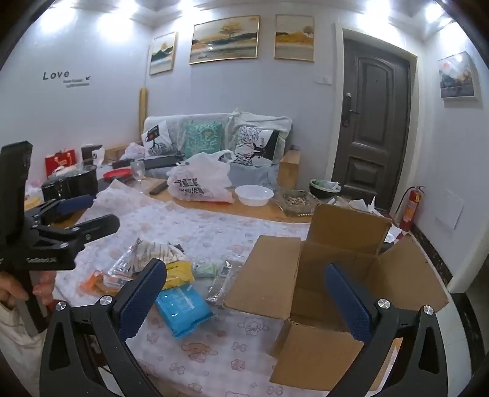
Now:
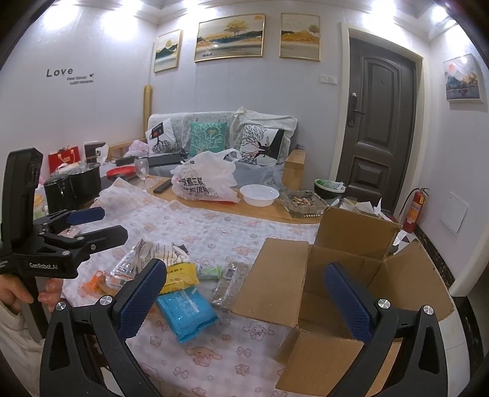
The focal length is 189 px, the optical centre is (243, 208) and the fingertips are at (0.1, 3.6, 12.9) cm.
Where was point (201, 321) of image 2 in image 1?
[197, 317]
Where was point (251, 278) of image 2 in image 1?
[244, 273]
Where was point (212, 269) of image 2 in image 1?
[207, 267]
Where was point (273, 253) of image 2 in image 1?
[265, 249]
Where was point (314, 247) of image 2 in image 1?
[306, 243]
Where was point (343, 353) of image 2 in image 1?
[334, 345]
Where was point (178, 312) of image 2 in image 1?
[173, 308]
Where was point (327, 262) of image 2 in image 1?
[321, 258]
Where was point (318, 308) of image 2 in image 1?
[310, 302]
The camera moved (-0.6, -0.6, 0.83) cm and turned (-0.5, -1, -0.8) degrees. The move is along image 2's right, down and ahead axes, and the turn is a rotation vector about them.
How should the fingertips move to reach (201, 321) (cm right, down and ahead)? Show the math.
Match in image 1: (197, 317)
Lens distortion: too large to triangulate
Depth ~ 23.2 cm
Right of the camera ~ -6.0 cm
Down from the camera ~ 16.3 cm
Offset = (right, down, depth) - fingertips = (-6.0, 16.3, 23.2) - (0.1, 3.6, 12.9) = (-6.1, 12.7, 10.3) cm
Between the fingers? no
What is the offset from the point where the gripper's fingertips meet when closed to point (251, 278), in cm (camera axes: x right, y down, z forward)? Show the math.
Match in image 1: (244, 273)
Lens distortion: small
With the camera's turn undone = (244, 273) rotated by (0.5, 1, 0.8) degrees = (246, 271)
Disparity in y = 271 - 278 = -7 px, too small to triangulate
Depth ~ 22.0 cm
Right of the camera ~ 1.0 cm
Down from the camera ~ 8.6 cm
Offset = (right, down, depth) - fingertips = (1.0, 8.6, 22.0) - (0.1, 3.6, 12.9) = (0.9, 5.0, 9.1) cm
Between the fingers? no
